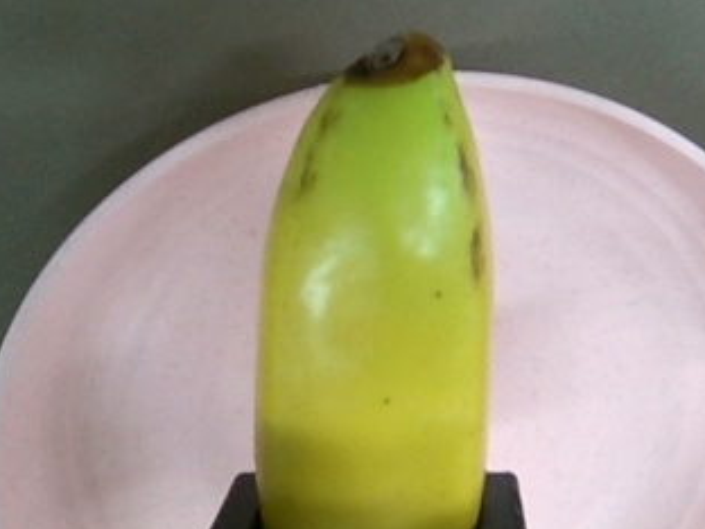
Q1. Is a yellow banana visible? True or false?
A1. true

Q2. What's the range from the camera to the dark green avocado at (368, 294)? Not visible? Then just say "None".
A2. None

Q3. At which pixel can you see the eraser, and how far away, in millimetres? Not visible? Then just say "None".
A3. None

